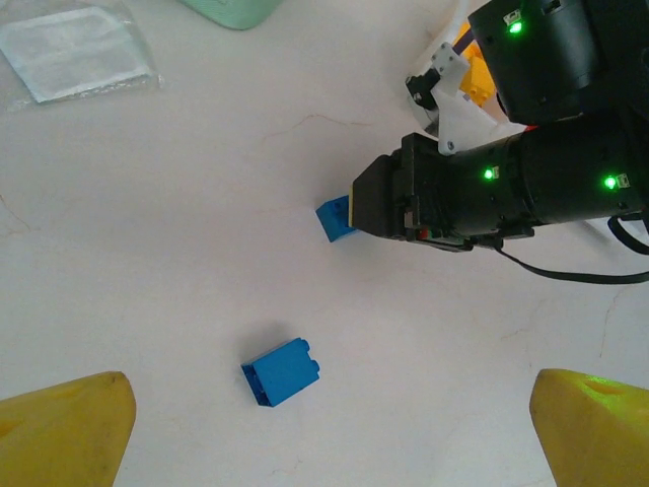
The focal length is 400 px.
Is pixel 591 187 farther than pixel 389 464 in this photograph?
No

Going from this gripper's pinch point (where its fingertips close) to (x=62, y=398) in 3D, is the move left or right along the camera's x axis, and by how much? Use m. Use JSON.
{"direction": "left", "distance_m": 0.054}

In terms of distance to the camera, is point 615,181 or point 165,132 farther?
point 165,132

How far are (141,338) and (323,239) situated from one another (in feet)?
0.53

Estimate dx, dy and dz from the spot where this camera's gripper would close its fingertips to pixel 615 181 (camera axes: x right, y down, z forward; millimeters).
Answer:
(134, -64, 91)

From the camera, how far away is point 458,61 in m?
0.27

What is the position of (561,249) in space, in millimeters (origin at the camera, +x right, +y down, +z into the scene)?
(288, 7, 483)

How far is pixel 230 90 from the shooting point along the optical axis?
0.35m

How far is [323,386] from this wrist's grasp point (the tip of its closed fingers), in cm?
22.5

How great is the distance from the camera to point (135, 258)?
277mm

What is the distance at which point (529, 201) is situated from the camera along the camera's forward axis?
215 mm

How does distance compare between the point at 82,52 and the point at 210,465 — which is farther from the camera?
the point at 82,52

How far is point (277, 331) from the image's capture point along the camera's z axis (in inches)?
11.95

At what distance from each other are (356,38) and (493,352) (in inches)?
14.35

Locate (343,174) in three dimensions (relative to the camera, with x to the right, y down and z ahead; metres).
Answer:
(0.017, -0.065, 0.377)

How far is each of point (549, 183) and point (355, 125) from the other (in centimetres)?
23.3

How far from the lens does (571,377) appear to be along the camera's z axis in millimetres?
82

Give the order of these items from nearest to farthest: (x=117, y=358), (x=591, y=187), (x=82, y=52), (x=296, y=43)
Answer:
(x=591, y=187) < (x=117, y=358) < (x=82, y=52) < (x=296, y=43)

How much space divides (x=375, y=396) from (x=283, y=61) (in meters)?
0.32

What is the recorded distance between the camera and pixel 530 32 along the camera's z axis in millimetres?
174

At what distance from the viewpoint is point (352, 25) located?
0.45 metres

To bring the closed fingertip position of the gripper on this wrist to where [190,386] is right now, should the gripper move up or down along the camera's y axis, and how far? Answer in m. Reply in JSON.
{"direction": "down", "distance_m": 0.061}

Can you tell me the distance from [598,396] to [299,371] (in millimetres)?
215

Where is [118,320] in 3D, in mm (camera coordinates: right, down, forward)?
(-136, 51, 260)

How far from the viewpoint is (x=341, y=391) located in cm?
31.0

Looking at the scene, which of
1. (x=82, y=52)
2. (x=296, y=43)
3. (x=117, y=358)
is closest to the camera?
(x=117, y=358)

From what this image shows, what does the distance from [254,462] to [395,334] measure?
0.15 m
